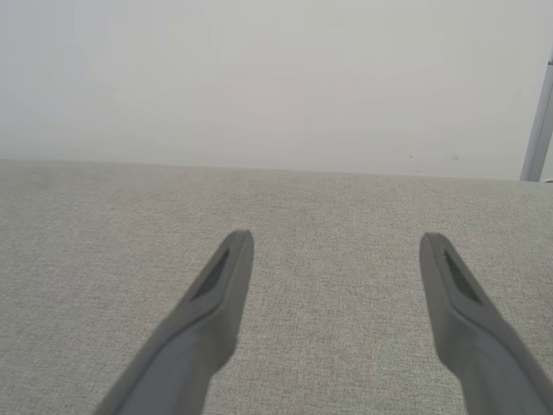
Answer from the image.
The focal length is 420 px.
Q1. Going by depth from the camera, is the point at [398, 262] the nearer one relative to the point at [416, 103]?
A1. yep

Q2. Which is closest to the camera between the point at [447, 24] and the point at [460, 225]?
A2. the point at [460, 225]

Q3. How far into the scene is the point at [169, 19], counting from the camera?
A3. 57.1 centimeters

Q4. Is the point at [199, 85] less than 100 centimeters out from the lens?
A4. yep

